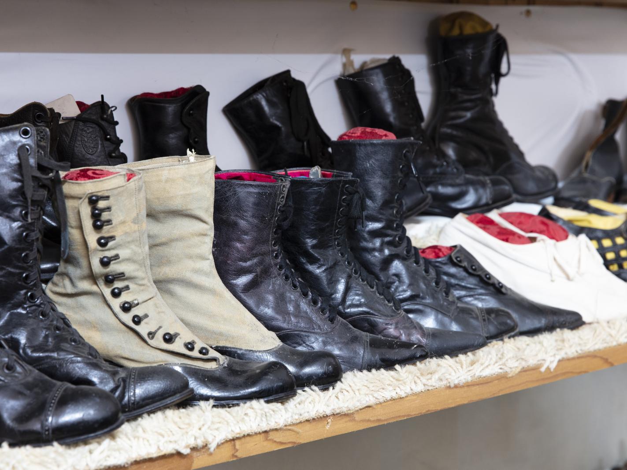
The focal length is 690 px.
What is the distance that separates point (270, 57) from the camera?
1.24m

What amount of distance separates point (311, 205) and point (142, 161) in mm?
222

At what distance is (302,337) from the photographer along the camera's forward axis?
0.88 m

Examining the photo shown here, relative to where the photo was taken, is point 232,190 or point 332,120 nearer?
point 232,190

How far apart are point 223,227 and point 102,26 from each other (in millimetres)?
440

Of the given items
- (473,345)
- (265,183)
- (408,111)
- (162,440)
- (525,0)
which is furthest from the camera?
(525,0)

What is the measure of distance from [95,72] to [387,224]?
509 millimetres

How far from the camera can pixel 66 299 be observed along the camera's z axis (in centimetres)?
76

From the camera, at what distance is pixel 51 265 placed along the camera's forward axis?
790 mm

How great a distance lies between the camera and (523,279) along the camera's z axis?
1215mm

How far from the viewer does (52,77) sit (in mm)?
1030

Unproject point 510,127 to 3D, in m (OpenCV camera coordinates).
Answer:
(0.49, -0.27, 1.70)

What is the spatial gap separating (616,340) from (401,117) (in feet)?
1.80

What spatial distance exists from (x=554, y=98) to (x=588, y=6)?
0.83 feet

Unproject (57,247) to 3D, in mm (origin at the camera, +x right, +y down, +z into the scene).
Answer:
(-303, 15, 812)

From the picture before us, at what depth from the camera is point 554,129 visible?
1.79 metres

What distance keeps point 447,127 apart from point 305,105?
0.42m

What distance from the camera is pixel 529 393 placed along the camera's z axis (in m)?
1.50

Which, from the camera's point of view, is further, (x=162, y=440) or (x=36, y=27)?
(x=36, y=27)

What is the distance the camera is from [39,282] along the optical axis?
72 cm

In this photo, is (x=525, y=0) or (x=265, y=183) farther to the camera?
(x=525, y=0)

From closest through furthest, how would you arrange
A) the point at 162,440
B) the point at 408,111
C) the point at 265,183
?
1. the point at 162,440
2. the point at 265,183
3. the point at 408,111

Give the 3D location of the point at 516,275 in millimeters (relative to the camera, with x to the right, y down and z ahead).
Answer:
(361, 72, 1217)
